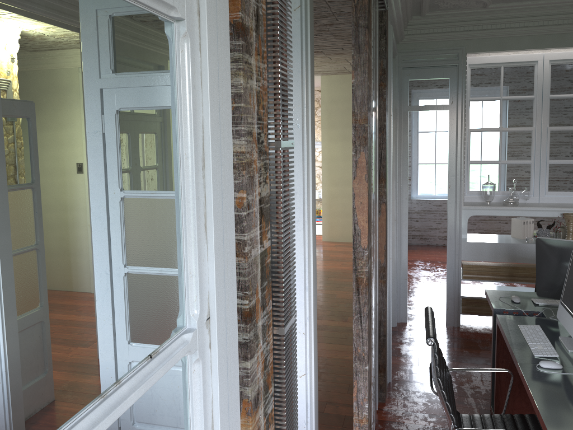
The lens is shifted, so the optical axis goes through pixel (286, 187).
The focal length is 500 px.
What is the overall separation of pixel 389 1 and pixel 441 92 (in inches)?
68.3

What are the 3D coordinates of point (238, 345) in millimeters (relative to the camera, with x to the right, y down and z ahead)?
(-86, 282, 883)

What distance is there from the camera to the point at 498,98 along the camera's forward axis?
16.2 ft

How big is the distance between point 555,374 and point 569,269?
0.72m

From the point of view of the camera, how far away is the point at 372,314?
116 inches

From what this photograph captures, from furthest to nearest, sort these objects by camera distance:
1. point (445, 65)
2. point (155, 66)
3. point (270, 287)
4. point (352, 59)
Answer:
point (445, 65) → point (352, 59) → point (270, 287) → point (155, 66)

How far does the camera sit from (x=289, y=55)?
1070mm

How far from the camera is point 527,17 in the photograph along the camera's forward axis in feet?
14.5

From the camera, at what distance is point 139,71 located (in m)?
0.61

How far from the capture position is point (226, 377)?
83cm

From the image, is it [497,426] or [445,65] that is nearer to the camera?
[497,426]

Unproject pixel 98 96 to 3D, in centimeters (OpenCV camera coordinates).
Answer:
(-20, -10, 53)

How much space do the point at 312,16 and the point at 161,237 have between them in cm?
206

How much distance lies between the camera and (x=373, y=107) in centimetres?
287

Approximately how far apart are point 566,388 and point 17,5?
8.55ft

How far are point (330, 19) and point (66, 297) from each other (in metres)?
4.53

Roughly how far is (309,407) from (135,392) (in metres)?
2.24

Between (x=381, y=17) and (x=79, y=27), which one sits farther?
(x=381, y=17)

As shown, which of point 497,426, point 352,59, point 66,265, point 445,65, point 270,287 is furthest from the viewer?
point 445,65

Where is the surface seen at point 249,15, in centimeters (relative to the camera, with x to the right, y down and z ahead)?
(-7, -31, 89)

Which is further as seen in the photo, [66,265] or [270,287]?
[270,287]

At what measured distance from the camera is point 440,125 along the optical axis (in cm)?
850

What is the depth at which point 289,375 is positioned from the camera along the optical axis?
3.62 feet
